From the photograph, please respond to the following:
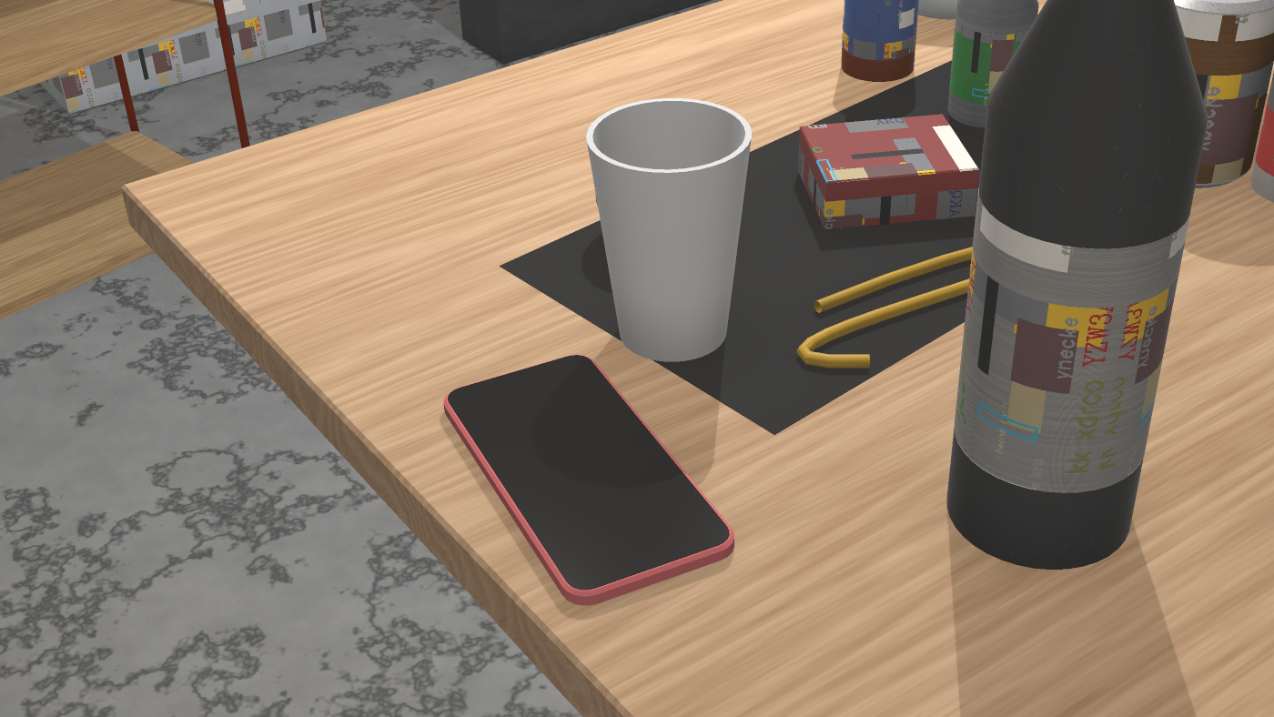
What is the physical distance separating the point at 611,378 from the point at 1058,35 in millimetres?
296

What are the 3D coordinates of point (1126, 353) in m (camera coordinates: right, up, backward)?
(0.180, 0.002, -0.581)

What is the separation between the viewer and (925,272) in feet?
2.703

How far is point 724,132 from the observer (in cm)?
75.0

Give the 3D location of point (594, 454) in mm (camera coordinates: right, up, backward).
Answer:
(-19, -42, -696)

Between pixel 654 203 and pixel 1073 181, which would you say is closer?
pixel 1073 181

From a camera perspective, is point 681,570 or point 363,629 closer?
point 681,570

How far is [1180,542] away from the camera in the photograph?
64.9 cm

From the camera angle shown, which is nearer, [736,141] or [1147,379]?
[1147,379]

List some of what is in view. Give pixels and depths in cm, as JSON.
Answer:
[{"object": "box", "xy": [886, 171], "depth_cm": 85.8}]

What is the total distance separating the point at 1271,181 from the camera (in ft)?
2.868

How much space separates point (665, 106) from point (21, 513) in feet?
3.837

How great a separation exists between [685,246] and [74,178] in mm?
1767

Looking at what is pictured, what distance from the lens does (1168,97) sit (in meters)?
0.533

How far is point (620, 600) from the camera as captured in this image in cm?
63.1

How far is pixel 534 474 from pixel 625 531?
5.6 cm

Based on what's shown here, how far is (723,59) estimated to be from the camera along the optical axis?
3.477 ft

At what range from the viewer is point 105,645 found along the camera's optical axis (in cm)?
150.9
